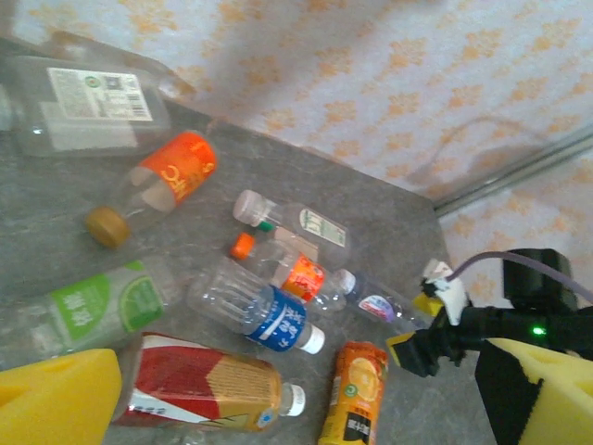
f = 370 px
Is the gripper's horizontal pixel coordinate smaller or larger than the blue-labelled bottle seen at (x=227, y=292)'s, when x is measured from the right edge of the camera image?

smaller

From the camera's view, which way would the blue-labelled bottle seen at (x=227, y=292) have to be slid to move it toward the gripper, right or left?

right

